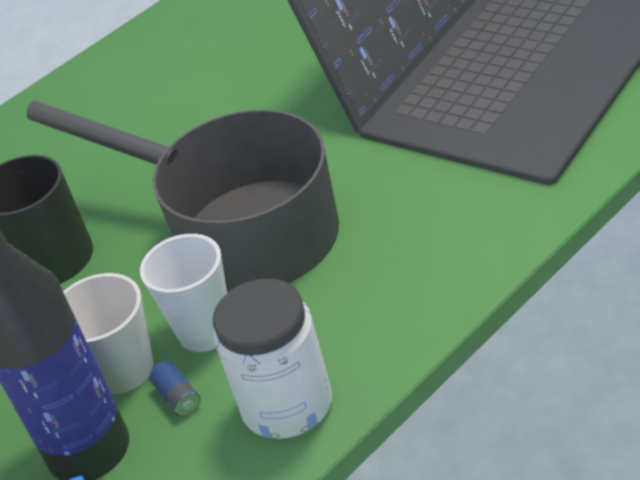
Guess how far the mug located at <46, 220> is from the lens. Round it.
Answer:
From the viewpoint of this photo, the mug located at <46, 220> is 1.2m away.
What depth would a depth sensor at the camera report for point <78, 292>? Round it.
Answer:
The z-distance from the camera to point <78, 292> is 1.1m.
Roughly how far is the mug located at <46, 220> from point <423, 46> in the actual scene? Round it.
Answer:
Taking depth into account, the mug located at <46, 220> and point <423, 46> are 0.5m apart.
